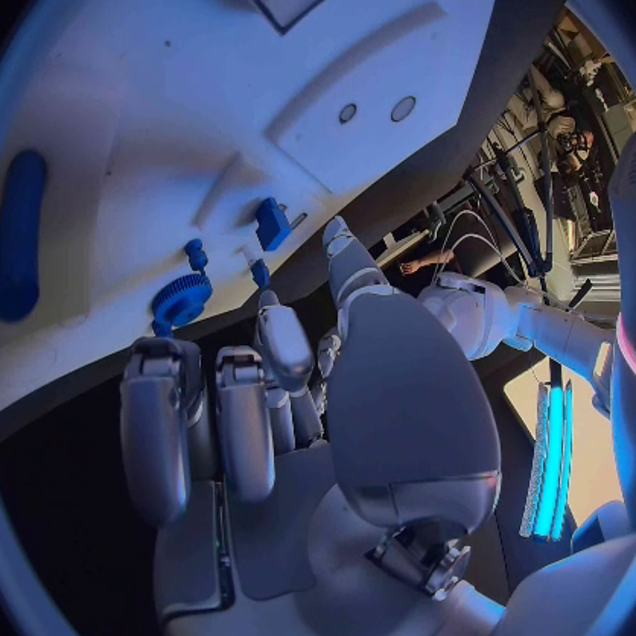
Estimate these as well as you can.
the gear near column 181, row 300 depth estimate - 0.162 meters
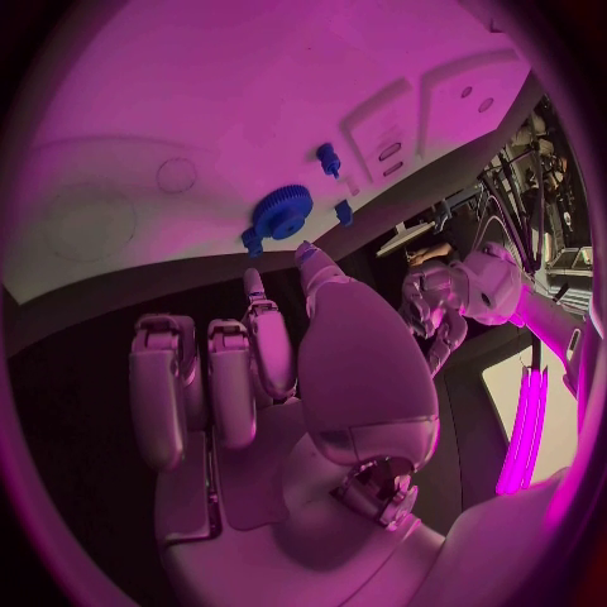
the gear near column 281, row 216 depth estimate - 0.142 meters
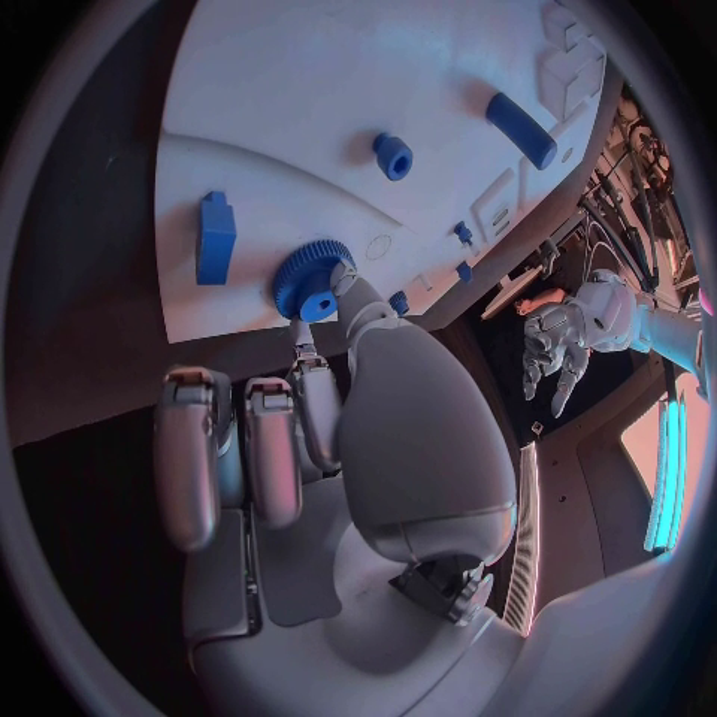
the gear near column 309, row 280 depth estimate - 0.117 meters
